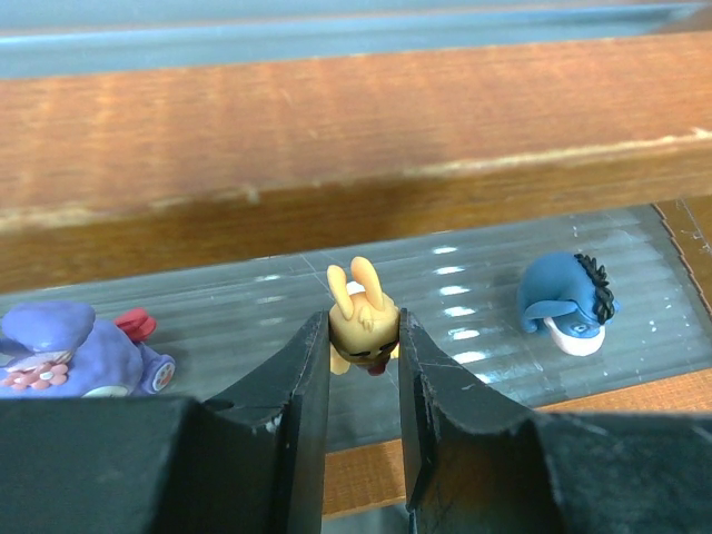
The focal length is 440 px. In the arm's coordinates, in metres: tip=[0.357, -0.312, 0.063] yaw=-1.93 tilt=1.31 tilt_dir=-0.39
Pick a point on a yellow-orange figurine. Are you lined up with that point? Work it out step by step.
Yellow-orange figurine: at (364, 317)
Where the gripper would land if lowered vertically: (364, 323)
Offset right in the picture ≈ -0.003 m
Offset up in the picture ≈ -0.004 m
Picture right, in the arm's axes = (cos(yaw), sin(yaw)) = (cos(-1.93), sin(-1.93)) = (-0.352, -0.936)
Picture up, in the arm's axes = (-sin(yaw), cos(yaw)) = (0.936, -0.352)
Move = offset right × picture right + offset up × picture up = -0.003 × (-0.352, -0.936) + (-0.004) × (0.936, -0.352) = (-0.003, 0.004) m
Goal = tip + move = (0.357, -0.312) + (-0.003, 0.004) = (0.354, -0.308) m
Distance to move = √((-0.003)² + 0.004²) = 0.005 m
Lined up (within 0.02 m)? 0.005 < 0.02, so yes
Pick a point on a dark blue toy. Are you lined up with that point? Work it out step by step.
Dark blue toy: at (567, 300)
Where the gripper would land if lowered vertically: (364, 323)
Offset right in the picture ≈ 0.073 m
Offset up in the picture ≈ 0.010 m
Picture right, in the arm's axes = (cos(yaw), sin(yaw)) = (cos(-1.93), sin(-1.93)) = (-0.352, -0.936)
Picture up, in the arm's axes = (-sin(yaw), cos(yaw)) = (0.936, -0.352)
Move = offset right × picture right + offset up × picture up = 0.073 × (-0.352, -0.936) + 0.010 × (0.936, -0.352) = (-0.016, -0.072) m
Goal = tip + move = (0.357, -0.312) + (-0.016, -0.072) = (0.341, -0.384) m
Distance to move = √((-0.016)² + (-0.072)²) = 0.074 m
Lined up (within 0.02 m)? 0.074 ≥ 0.02, so no
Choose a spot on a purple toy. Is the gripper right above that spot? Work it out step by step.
Purple toy: at (42, 345)
Where the gripper would land if lowered vertically: (364, 323)
Offset right in the picture ≈ -0.070 m
Offset up in the picture ≈ -0.024 m
Picture right, in the arm's axes = (cos(yaw), sin(yaw)) = (cos(-1.93), sin(-1.93)) = (-0.352, -0.936)
Picture up, in the arm's axes = (-sin(yaw), cos(yaw)) = (0.936, -0.352)
Move = offset right × picture right + offset up × picture up = -0.070 × (-0.352, -0.936) + (-0.024) × (0.936, -0.352) = (0.002, 0.074) m
Goal = tip + move = (0.357, -0.312) + (0.002, 0.074) = (0.359, -0.238) m
Distance to move = √(0.002² + 0.074²) = 0.074 m
Lined up (within 0.02 m)? 0.074 ≥ 0.02, so no
